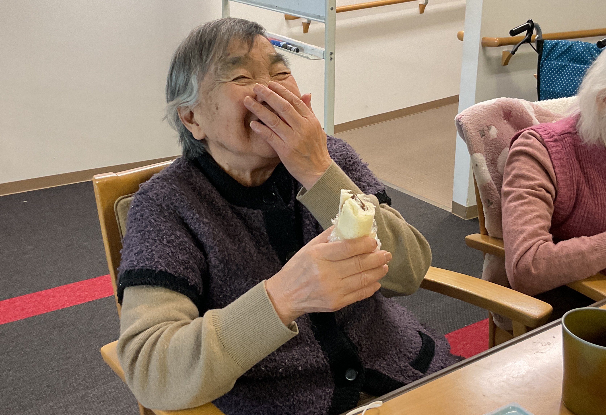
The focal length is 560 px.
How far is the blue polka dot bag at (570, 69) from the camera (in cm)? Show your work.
Opposite edges: (538, 55), (598, 55)
Physical size ~ 26.3 cm
Size in the image = 598 - 538 = 60 px
Depth = focal length * physical size / size in the image = 560 * 26.3 / 60 = 245.5 cm
